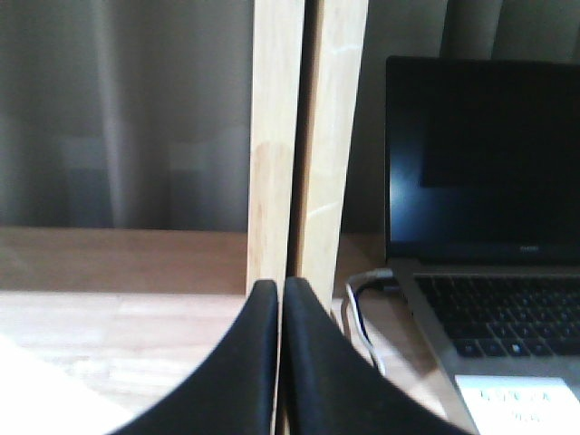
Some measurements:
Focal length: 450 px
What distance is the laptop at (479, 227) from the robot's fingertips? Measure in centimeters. 40.3
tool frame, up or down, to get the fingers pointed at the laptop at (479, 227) down
